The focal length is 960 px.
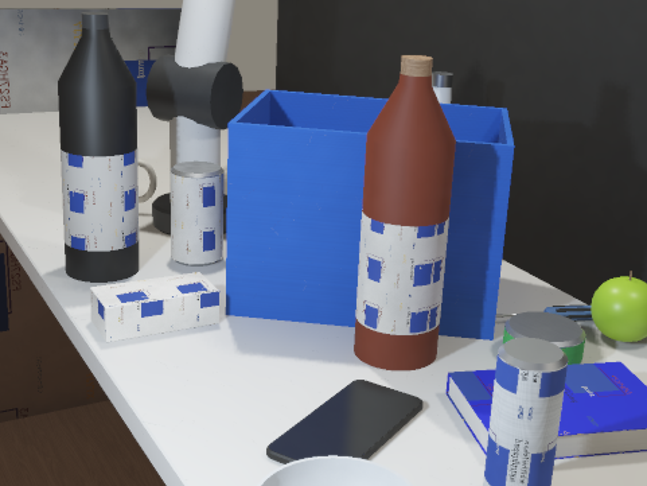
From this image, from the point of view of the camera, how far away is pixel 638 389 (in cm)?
90.9

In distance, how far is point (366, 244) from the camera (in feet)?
3.142

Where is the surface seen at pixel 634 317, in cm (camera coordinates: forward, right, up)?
(102.8, 33.6, -8.0)

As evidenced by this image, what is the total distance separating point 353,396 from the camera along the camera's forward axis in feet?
2.982

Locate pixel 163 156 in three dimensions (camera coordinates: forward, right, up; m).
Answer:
(1.724, -0.283, 0.153)

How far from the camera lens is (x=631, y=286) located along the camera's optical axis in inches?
41.00

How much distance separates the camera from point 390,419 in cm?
87.1

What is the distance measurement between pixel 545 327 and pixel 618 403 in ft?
0.474

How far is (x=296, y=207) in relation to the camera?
1.039 metres

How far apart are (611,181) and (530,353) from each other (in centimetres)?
69.0

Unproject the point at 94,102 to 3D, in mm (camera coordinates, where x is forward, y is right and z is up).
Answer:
(1093, -256, 157)

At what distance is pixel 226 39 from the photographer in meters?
1.301

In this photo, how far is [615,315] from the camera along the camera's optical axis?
1.034 meters

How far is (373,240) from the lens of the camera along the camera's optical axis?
947 mm
